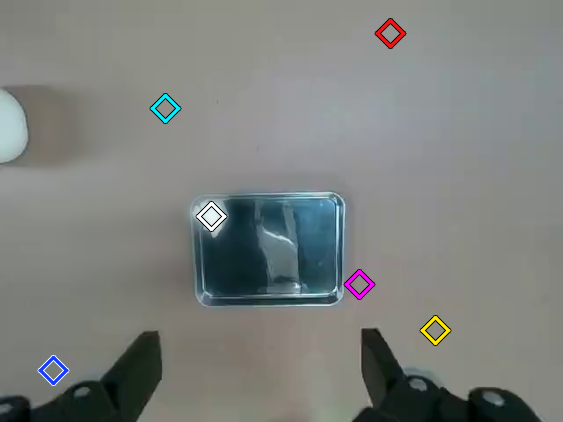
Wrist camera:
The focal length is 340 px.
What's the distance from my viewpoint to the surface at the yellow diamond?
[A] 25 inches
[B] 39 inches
A
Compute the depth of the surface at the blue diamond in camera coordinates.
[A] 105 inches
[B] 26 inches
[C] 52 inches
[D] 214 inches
B
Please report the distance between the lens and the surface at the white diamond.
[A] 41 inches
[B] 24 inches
B
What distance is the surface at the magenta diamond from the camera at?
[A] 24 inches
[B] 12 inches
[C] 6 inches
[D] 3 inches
A
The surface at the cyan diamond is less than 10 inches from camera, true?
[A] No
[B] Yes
A
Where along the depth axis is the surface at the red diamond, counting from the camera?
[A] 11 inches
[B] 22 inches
B
